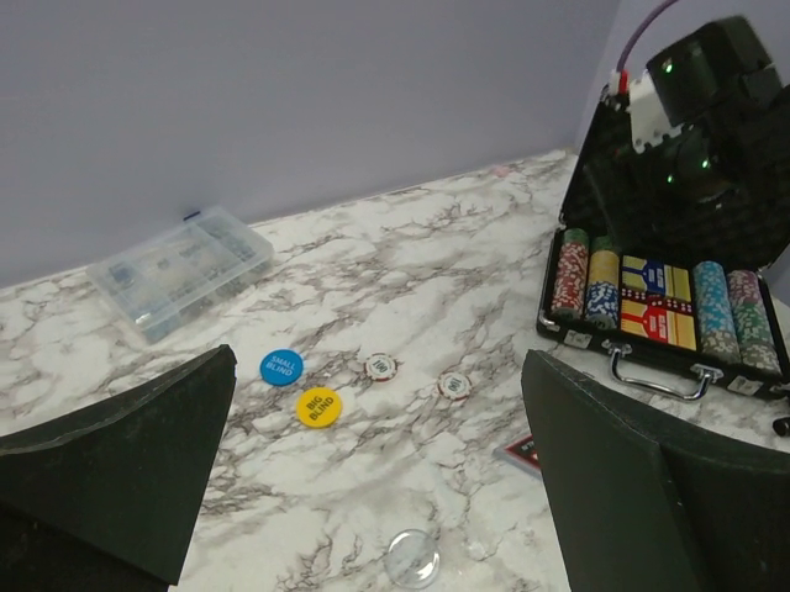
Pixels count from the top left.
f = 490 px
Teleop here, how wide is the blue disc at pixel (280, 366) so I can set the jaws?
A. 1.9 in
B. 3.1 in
A. 1.9 in
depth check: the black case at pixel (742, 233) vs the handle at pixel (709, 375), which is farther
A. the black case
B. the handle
A. the black case
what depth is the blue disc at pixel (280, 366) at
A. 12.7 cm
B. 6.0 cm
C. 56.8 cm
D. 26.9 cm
C. 56.8 cm
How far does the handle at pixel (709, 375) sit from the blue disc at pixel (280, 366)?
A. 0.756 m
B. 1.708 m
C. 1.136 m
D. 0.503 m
D. 0.503 m
